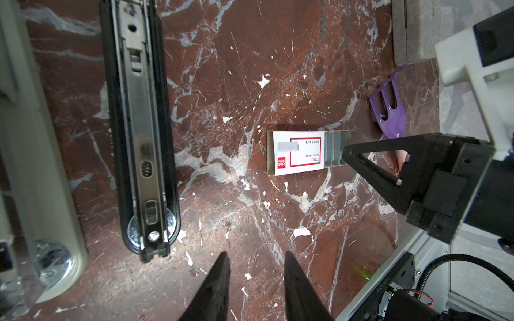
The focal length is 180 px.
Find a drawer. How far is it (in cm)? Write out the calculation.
Pixel: (335, 150)
Opposite edges: (336, 165), (337, 130)
Apparent span = √((337 - 336)² + (165 - 130)²) = 35 px
Actual span ≈ 3.9 cm
Distance = focal length · actual span / apparent span = 180 · 3.9 / 35 = 20.1 cm
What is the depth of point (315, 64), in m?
0.197
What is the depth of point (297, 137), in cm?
17.8
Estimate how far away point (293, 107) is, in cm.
18.7
